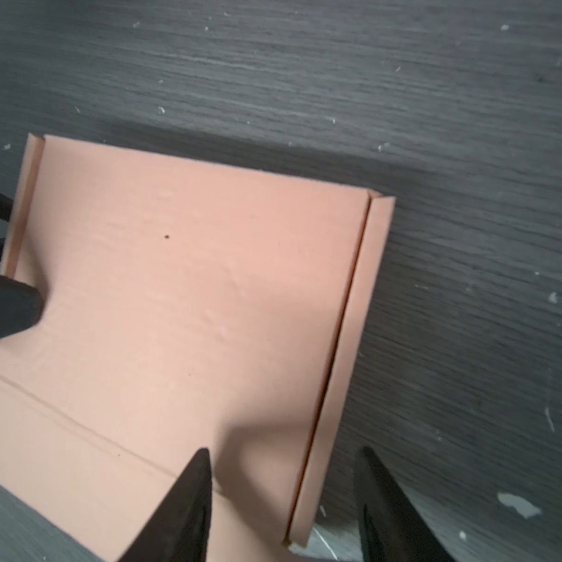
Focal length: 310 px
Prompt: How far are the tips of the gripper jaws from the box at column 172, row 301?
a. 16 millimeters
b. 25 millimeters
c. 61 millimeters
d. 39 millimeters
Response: c

